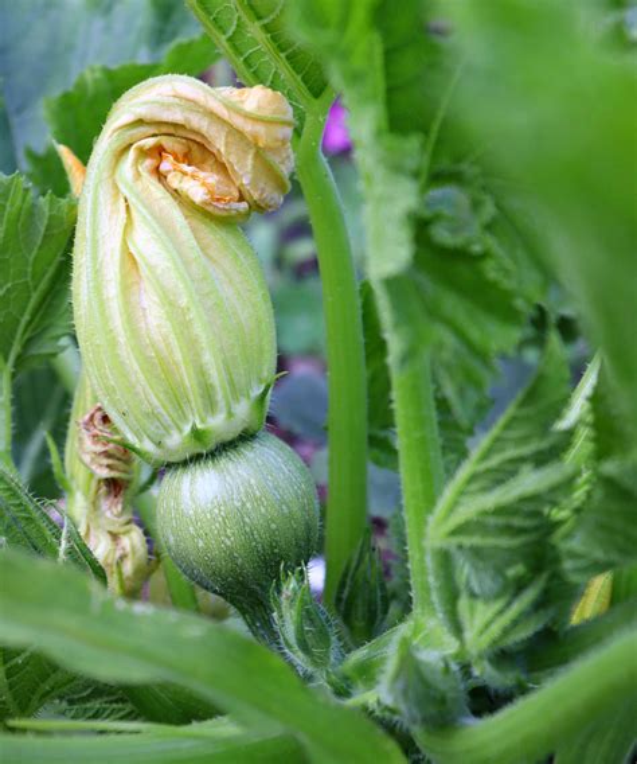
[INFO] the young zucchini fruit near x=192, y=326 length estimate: 0.15 m
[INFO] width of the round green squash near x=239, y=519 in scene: 0.04 m
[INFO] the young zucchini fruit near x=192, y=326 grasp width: 0.05 m
